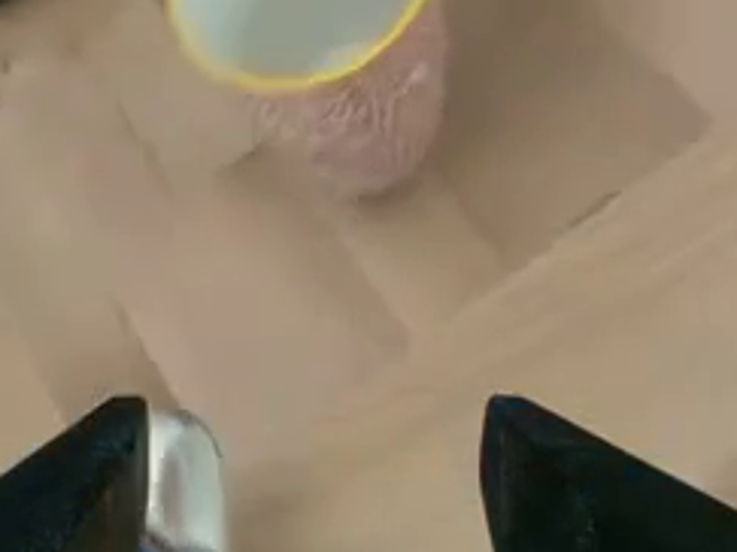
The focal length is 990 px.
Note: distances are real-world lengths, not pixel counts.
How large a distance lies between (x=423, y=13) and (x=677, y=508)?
247 mm

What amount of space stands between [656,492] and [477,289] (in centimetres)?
30.8

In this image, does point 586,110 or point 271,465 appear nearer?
point 271,465

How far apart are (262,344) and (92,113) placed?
15.4 cm

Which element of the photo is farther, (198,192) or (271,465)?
(198,192)

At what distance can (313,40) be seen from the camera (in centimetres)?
33.7

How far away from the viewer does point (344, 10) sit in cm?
33.8

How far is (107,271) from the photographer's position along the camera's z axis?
1.425ft

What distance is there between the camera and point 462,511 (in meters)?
0.319

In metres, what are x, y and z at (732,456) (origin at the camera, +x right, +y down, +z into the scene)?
(0.104, 0.053, 0.306)

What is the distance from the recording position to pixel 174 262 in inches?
16.85

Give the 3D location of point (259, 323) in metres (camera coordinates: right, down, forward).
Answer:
(-0.047, 0.020, 0.409)

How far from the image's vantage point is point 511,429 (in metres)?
0.101

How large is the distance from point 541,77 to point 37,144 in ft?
0.784

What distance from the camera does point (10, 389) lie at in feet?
1.392

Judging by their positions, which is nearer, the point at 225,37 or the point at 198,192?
the point at 225,37

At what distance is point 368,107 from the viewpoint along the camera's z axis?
0.329 metres

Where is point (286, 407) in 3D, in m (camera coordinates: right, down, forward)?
(-0.034, 0.053, 0.393)

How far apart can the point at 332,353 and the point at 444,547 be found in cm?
10.4

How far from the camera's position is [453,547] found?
0.316m

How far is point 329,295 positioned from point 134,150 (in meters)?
0.125
